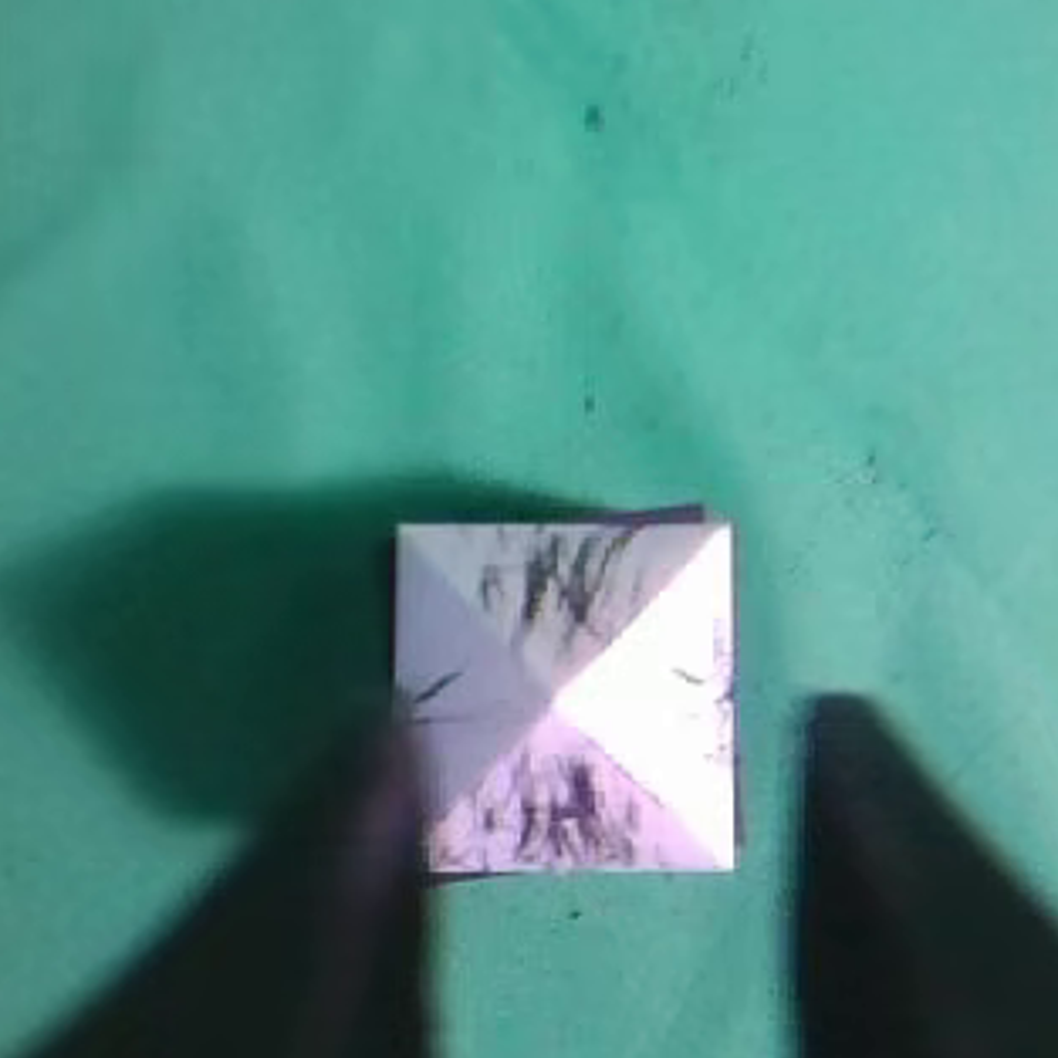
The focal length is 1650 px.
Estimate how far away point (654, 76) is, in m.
0.404
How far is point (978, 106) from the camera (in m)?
0.402
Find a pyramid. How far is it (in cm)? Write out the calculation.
Position in the image: (566, 698)
Opposite edges: (559, 520), (568, 869)
Size in the image = √((568 - 559)² + (869 - 520)²) = 349 px
Actual size ≈ 6.2 cm
Depth = focal length × actual size / size in the image = 1650 × 6.2 / 349 = 29.3 cm
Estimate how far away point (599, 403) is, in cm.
38.6
